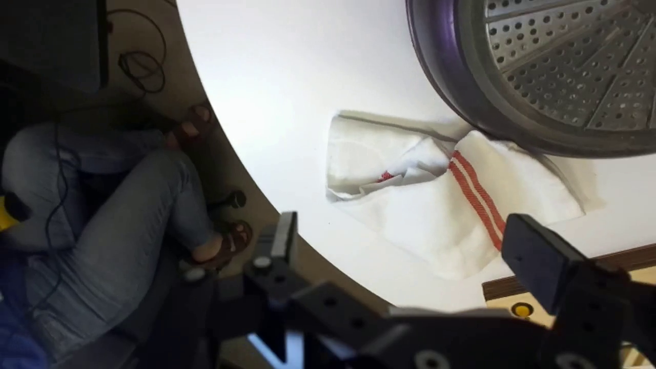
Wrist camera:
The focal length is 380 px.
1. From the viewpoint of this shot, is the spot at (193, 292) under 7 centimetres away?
No.
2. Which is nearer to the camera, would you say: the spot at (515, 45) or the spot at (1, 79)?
The spot at (515, 45).
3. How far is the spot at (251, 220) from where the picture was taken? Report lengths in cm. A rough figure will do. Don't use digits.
One hundred sixty-seven centimetres.
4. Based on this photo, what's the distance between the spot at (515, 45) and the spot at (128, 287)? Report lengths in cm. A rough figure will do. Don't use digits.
Ninety-four centimetres.
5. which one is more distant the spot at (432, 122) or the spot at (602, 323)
The spot at (432, 122).
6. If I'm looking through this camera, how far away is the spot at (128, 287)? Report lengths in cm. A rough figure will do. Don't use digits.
Ninety centimetres.
